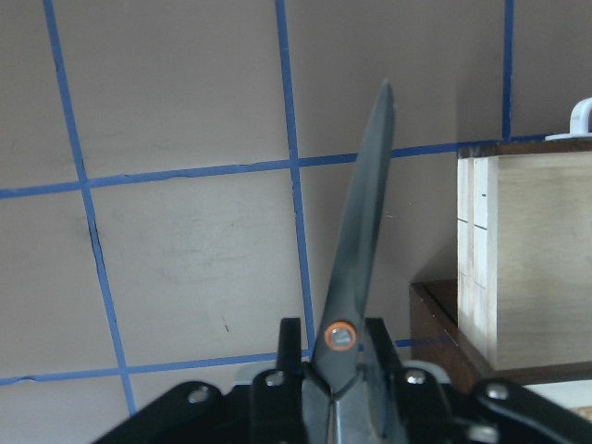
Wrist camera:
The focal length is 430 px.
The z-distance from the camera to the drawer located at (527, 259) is thirty-nine centimetres.
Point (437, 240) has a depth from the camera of fifty-two centimetres.
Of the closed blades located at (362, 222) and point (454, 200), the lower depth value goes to the closed blades located at (362, 222).
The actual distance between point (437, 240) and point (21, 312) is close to fifty-one centimetres.
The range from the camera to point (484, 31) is forty-six centimetres.
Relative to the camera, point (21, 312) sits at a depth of fifty-three centimetres.
